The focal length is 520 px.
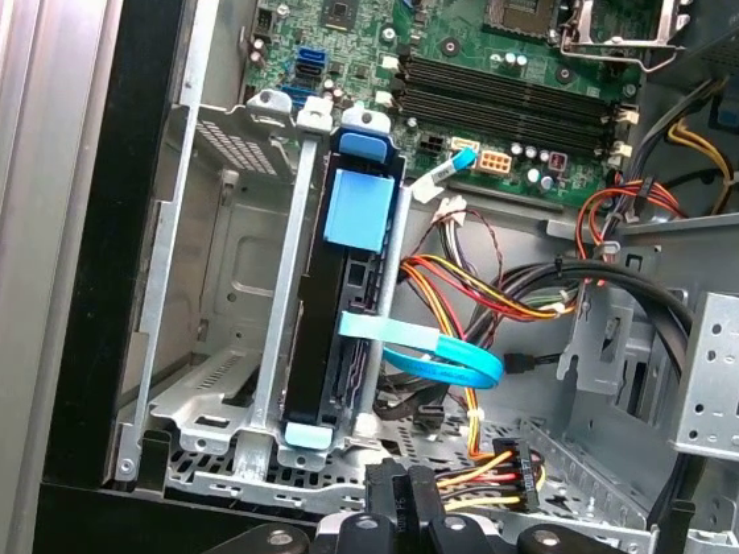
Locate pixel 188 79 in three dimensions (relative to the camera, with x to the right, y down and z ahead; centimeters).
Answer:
(-6.0, -6.5, 17.2)

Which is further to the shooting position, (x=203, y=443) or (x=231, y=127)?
(x=231, y=127)

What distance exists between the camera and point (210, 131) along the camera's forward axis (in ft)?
0.743

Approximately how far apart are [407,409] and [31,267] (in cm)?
25.7

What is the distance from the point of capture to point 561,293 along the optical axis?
32.0 cm

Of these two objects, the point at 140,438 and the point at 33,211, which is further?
the point at 33,211

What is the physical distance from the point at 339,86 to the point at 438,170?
0.093m

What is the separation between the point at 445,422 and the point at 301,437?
153mm

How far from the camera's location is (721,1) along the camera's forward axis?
28.1 cm

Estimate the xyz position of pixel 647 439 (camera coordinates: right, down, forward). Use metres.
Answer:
(0.142, 0.083, 0.261)

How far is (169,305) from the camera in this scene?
0.257m

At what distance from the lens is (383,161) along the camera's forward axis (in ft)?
0.611

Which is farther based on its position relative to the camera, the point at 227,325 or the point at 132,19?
the point at 227,325

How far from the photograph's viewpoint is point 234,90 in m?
0.312

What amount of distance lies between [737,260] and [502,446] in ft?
0.455

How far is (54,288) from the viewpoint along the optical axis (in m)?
0.337

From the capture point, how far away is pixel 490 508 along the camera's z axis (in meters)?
0.172

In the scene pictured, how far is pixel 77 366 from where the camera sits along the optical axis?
0.166 metres

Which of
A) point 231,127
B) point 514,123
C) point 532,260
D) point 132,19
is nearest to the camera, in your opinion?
point 132,19

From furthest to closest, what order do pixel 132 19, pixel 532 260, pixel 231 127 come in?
pixel 532 260
pixel 231 127
pixel 132 19

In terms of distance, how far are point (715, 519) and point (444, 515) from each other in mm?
159

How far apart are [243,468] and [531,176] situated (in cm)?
24.1

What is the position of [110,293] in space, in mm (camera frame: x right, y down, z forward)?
(-83, 5, 166)
